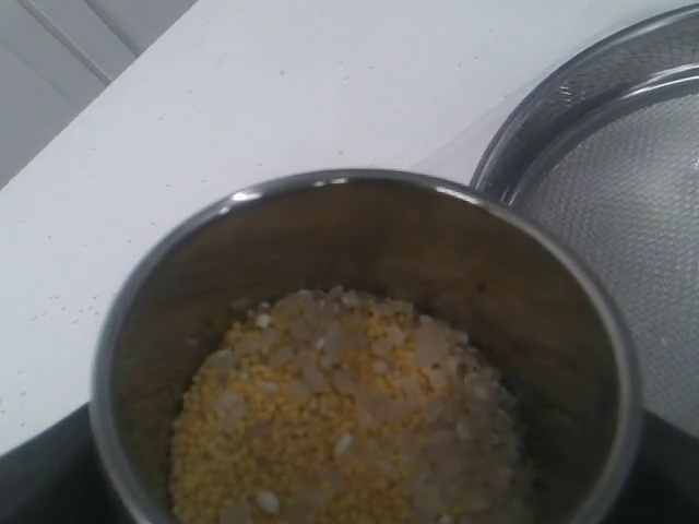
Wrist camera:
How far from the camera would you say the grains seen at 340,427 is? Not visible? Then just say None. 8.3 centimetres.
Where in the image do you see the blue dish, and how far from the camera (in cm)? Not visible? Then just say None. None
Can you see the sieve? Answer yes or no. Yes.
